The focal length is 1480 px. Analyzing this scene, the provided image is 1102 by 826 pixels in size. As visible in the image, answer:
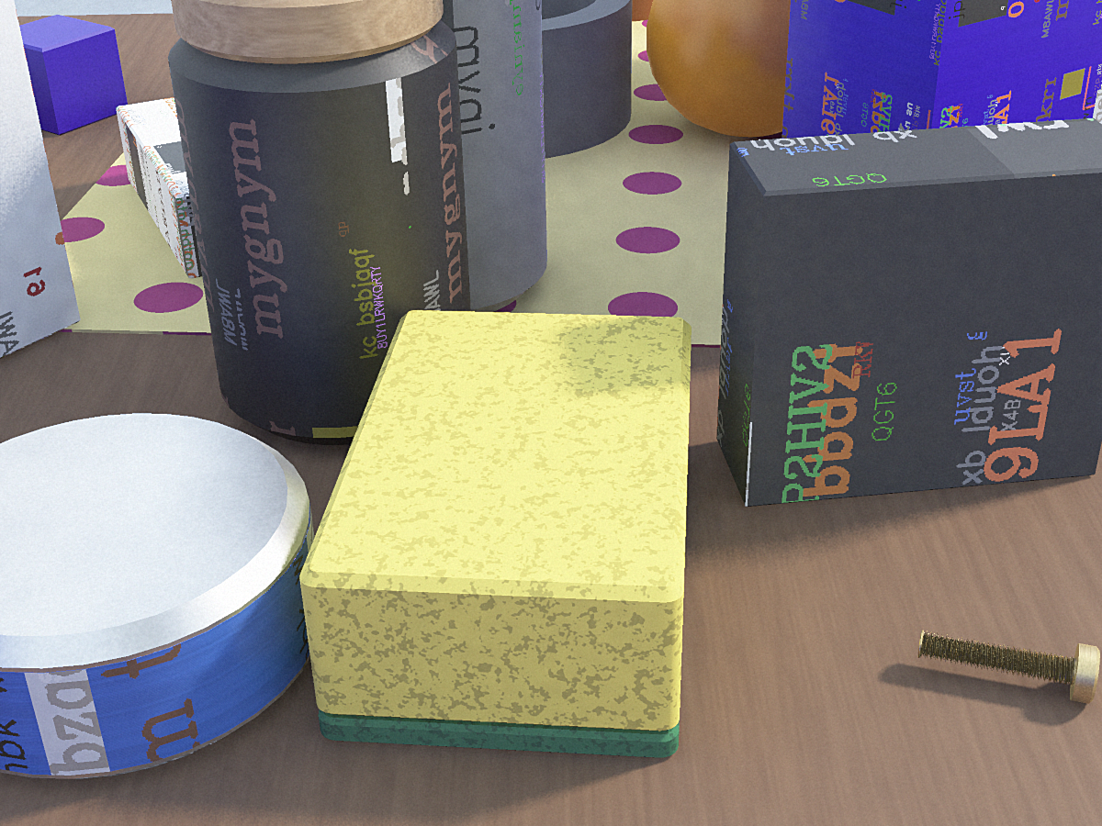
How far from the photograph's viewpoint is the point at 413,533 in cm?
27.8

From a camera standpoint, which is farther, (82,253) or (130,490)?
(82,253)

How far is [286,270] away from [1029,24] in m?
0.209

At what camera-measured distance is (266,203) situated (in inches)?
13.39

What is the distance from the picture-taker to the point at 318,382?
36.4 cm

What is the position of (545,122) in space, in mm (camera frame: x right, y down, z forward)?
(-2, -106, 541)

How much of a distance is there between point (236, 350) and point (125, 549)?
9.4cm

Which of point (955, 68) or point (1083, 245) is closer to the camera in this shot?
point (1083, 245)

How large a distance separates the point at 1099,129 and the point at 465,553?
7.14 inches

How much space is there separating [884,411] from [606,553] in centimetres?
10.3

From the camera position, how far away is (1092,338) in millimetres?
341

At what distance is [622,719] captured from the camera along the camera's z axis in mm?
278

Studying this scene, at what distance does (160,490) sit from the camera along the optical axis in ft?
0.993

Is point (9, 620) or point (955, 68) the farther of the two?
point (955, 68)

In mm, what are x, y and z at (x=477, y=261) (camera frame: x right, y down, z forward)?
(-21, -44, 424)

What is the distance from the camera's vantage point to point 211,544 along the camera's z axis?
28.6cm

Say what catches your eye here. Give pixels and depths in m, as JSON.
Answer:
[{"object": "block", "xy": [73, 72], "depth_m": 0.577}, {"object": "box", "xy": [912, 310], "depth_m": 0.331}]

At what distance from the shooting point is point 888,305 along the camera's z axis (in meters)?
0.330
